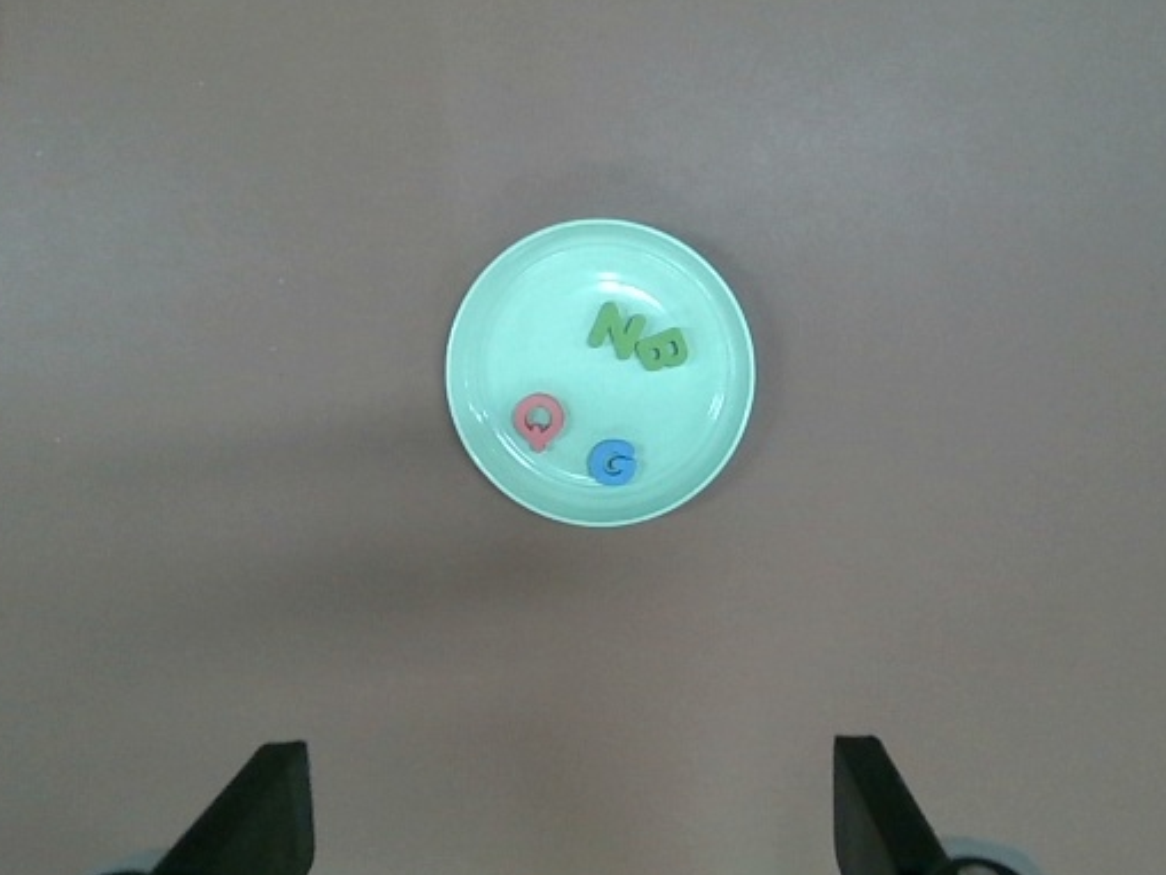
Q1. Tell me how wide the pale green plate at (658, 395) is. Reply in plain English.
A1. For the pale green plate at (658, 395), the width is 19.7 cm.

